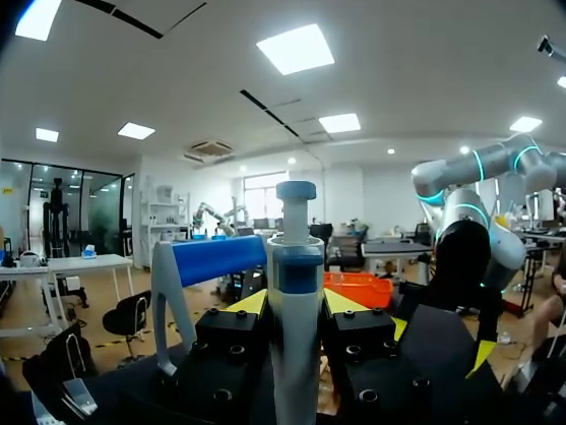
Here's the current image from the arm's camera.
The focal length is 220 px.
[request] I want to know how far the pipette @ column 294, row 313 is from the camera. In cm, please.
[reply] 9 centimeters
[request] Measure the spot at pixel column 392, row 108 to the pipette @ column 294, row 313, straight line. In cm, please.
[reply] 336 centimeters
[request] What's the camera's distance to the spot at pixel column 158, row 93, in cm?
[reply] 208 centimeters
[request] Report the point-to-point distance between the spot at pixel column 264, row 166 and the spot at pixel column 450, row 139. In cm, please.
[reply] 449 centimeters
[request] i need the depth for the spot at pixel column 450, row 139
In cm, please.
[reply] 310 centimeters
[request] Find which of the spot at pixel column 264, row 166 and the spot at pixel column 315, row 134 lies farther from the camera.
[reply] the spot at pixel column 264, row 166
